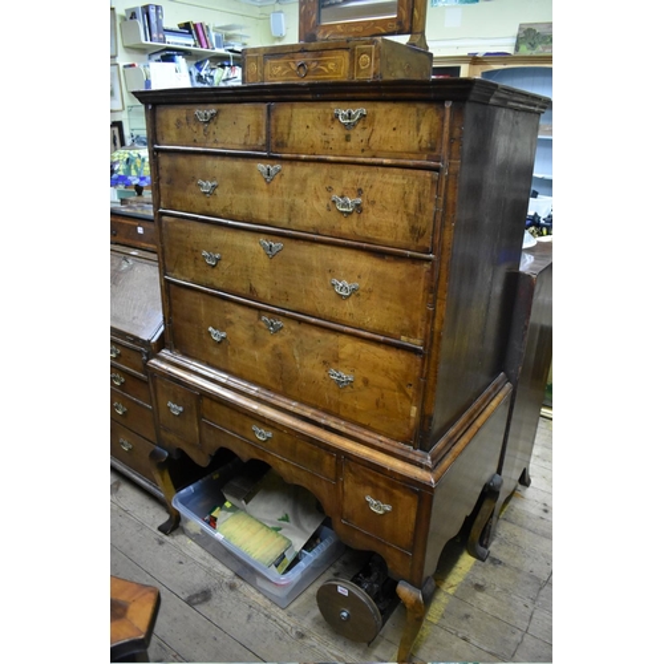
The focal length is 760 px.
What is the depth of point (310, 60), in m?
1.990
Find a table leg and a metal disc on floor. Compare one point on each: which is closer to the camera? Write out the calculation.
Table leg: pixel (165, 488), depth ≈ 270.5 cm
Metal disc on floor: pixel (349, 610), depth ≈ 224.0 cm
Depths: 224.0 < 270.5
Answer: metal disc on floor
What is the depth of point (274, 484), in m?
2.727
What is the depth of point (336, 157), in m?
1.940
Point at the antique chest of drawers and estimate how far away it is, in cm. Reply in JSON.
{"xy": [344, 295], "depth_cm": 202.3}
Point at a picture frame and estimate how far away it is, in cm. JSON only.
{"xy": [113, 33], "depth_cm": 450.1}
